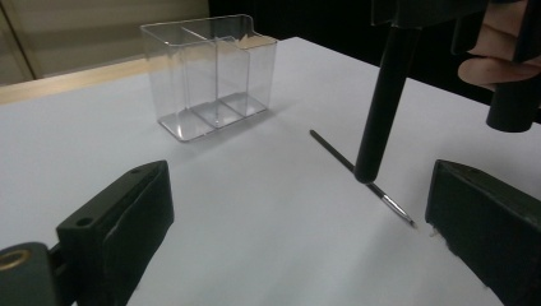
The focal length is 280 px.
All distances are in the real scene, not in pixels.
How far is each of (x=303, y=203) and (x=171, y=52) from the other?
16.6 cm

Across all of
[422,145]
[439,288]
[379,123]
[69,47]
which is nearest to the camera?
[379,123]

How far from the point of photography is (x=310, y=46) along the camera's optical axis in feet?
1.87

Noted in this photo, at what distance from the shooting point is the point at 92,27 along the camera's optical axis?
1260mm

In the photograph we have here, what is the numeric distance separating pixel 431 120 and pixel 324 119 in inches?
6.16

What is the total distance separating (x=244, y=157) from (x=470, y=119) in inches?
13.35

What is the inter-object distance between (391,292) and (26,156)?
319mm

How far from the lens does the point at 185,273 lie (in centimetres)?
18.0

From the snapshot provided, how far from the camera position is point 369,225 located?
0.23 meters

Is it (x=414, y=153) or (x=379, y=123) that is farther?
(x=414, y=153)

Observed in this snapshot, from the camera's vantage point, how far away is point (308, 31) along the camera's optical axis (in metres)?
1.08

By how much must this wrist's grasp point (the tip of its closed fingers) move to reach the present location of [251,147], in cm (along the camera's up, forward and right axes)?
(1.4, 17.8, -2.9)

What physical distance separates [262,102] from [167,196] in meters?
0.26

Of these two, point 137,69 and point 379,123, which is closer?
point 379,123

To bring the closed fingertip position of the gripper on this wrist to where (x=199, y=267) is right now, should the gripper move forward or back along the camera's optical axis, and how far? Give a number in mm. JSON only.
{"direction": "forward", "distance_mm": 71}

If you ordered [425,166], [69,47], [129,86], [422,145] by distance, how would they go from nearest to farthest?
[425,166] → [422,145] → [129,86] → [69,47]

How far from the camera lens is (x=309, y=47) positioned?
56.4 cm

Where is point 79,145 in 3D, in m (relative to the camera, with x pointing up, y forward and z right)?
(0.007, 0.263, -0.183)

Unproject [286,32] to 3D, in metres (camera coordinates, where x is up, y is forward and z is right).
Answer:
(0.516, 1.176, 0.066)

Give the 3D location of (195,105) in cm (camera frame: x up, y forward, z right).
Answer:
(4.7, 26.7, -7.2)

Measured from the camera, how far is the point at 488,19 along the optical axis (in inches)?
6.11

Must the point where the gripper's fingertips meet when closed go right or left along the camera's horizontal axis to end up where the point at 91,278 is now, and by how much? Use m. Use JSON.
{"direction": "left", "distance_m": 0.048}

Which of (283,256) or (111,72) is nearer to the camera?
(283,256)

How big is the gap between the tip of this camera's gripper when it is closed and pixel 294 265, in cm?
10.7

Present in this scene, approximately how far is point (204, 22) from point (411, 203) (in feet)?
0.90

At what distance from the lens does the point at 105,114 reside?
307 mm

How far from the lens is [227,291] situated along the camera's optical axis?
0.573 feet
